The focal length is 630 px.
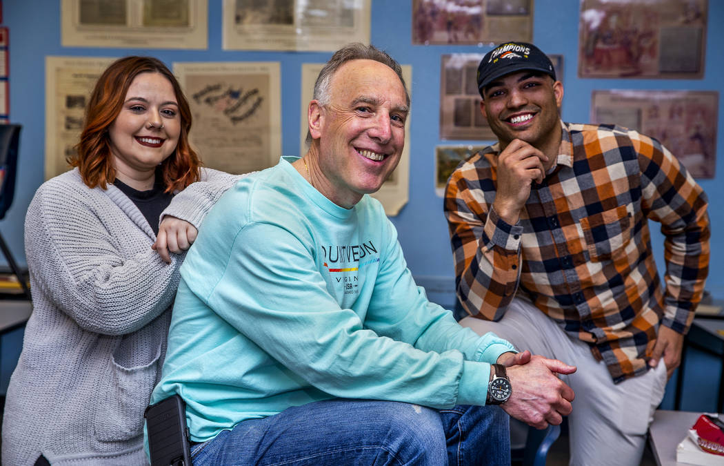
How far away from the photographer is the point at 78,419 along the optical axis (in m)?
1.41

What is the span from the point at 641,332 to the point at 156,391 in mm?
1389

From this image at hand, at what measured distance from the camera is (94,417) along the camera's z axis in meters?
1.41

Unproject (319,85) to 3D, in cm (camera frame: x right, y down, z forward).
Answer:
(-9, -30, 131)

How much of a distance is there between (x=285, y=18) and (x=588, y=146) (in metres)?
1.41

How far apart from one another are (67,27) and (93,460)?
6.61 feet

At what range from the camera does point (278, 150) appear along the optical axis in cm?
272

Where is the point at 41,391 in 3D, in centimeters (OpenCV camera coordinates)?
(-72, 35, 141)

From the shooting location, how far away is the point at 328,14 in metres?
2.59

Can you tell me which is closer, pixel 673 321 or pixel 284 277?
pixel 284 277

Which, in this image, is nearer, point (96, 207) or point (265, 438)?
point (265, 438)

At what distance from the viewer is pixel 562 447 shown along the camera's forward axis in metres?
2.53

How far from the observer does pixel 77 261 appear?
134 centimetres

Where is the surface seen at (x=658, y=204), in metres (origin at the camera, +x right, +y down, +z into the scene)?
(0.88, -0.08, 1.87)

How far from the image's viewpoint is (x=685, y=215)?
189 cm

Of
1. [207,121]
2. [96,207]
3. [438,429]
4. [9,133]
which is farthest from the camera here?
[207,121]

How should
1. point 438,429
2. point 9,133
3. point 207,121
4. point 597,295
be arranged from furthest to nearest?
point 207,121, point 9,133, point 597,295, point 438,429

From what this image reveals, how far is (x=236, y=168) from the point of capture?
2729 millimetres

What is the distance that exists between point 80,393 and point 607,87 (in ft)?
7.23

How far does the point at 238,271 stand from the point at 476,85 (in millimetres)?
1756

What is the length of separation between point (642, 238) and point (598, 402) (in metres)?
0.51

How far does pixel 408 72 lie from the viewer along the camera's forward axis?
2.61m

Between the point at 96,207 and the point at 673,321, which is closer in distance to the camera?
the point at 96,207
